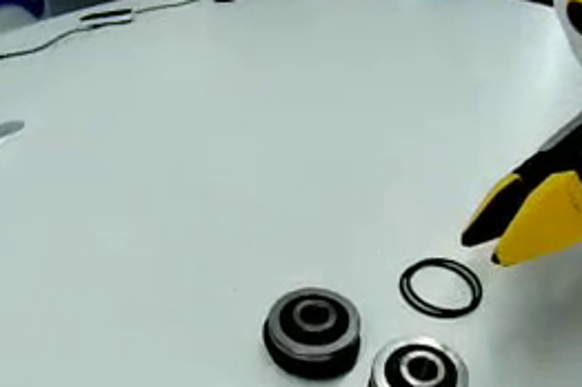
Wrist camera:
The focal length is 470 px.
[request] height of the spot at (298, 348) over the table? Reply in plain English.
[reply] It's 1.8 centimeters up.
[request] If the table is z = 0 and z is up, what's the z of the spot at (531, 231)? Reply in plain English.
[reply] It's 6.9 centimeters up.
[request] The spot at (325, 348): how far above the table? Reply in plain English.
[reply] Its height is 1.8 centimeters.
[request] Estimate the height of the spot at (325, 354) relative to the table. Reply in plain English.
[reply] It's 1.8 centimeters up.
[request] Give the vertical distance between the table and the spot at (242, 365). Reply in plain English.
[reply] Its height is 0.0 centimeters.
